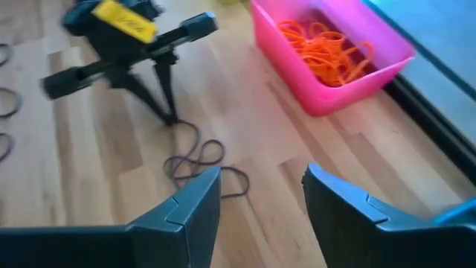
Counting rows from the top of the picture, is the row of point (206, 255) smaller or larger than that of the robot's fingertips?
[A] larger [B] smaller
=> A
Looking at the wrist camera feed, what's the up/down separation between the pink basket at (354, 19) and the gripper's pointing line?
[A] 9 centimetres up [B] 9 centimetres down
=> A
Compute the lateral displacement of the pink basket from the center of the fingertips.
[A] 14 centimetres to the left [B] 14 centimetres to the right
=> B
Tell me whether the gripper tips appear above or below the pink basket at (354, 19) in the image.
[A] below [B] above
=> A
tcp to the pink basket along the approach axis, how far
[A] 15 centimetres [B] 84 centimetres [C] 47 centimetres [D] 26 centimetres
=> D
